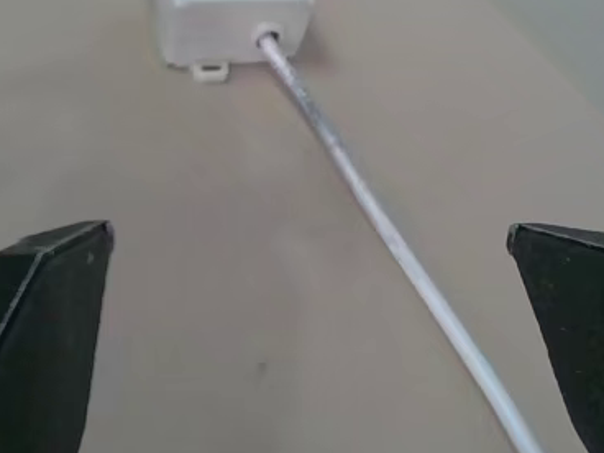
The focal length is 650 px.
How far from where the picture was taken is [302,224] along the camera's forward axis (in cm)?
25.0

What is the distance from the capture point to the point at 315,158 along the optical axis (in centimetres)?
27.2

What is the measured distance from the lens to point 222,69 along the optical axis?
0.884 feet

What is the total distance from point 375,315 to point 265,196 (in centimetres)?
6.1

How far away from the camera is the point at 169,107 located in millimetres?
261

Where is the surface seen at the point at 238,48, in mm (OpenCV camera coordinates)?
(-26, -73, 258)

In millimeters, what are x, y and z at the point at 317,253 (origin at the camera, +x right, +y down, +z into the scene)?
(6, 10, 244)

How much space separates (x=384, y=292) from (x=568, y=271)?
0.511 ft

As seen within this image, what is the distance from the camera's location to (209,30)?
9.62 inches

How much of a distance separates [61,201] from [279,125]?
0.10 meters

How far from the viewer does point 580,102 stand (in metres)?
0.37

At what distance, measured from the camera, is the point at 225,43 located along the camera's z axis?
25.4 centimetres

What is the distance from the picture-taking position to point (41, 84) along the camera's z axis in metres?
0.24

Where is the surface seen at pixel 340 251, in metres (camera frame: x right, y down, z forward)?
(0.014, 0.009, 0.249)

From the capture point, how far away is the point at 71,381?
3.21 inches

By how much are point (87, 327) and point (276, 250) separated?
151 mm
